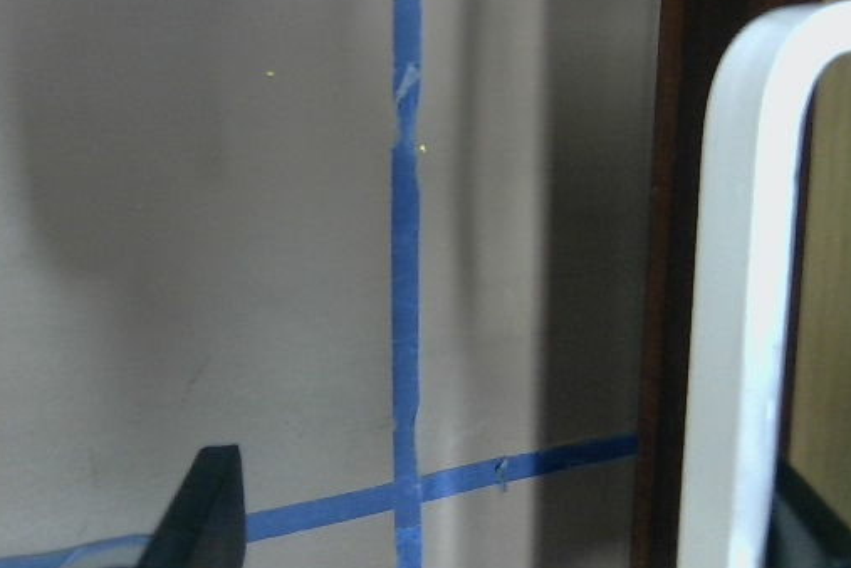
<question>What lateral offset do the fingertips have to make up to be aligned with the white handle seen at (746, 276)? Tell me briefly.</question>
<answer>Maybe 4.4 cm to the right.</answer>
